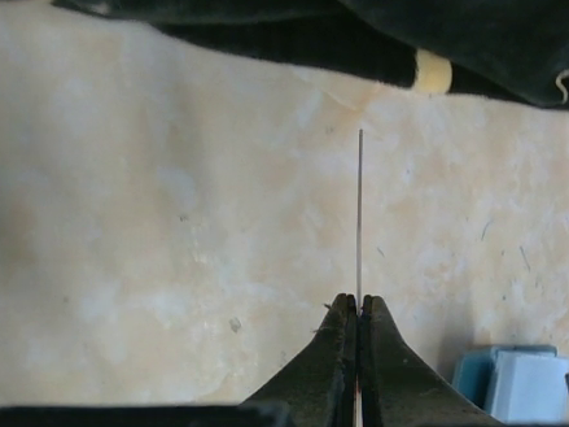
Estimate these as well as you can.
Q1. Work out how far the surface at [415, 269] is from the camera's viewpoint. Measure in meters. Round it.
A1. About 0.36 m.

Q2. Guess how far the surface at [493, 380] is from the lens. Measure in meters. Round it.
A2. Somewhere near 0.36 m.

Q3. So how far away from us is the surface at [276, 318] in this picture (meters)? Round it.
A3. 0.31 m.

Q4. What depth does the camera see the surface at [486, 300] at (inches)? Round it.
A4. Roughly 16 in.

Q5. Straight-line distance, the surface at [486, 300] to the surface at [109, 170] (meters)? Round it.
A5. Best guess: 0.28 m.

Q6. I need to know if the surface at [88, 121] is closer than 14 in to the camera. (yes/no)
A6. yes

